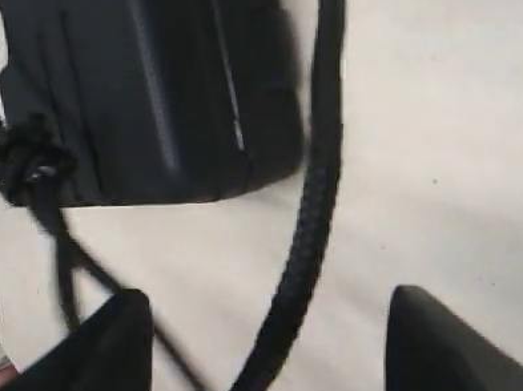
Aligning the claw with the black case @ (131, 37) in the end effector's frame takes 4.0cm left and 4.2cm up.
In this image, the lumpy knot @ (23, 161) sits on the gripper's left.
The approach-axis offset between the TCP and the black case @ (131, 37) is 12.4cm.
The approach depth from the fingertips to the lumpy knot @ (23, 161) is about 19.3cm.
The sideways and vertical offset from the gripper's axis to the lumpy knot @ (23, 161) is 10.5cm left and 2.5cm down.
